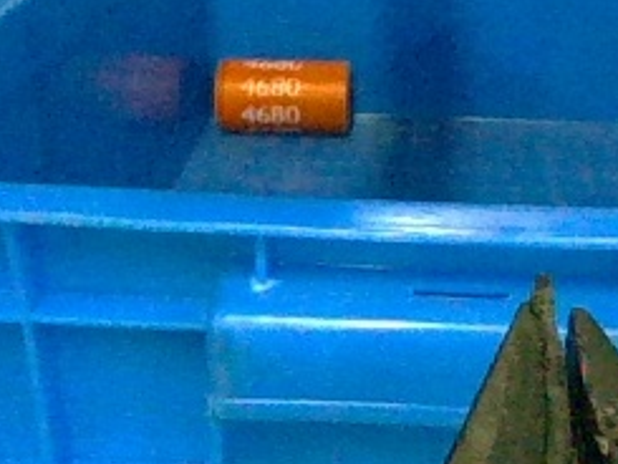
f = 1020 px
What width must the gripper clear to close on the orange cap at (x=266, y=97)?
[A] 12 centimetres
[B] 19 centimetres
[C] 7 centimetres
[D] 4 centimetres
[D]
Compute the norm of the vector from the big blue bin at (x=192, y=349) to the orange cap at (x=266, y=97).
[A] 19 centimetres
[B] 38 centimetres
[B]
Let me know the depth of the orange cap at (x=266, y=97).
[A] 139 centimetres
[B] 91 centimetres
[C] 60 centimetres
[C]
The orange cap at (x=266, y=97): how long?
[A] 31 centimetres
[B] 4 centimetres
[C] 16 centimetres
[D] 8 centimetres
[D]
Please tell me the depth of the big blue bin at (x=192, y=349) as seen from the camera.
[A] 22 centimetres
[B] 72 centimetres
[C] 12 centimetres
[D] 40 centimetres
[A]
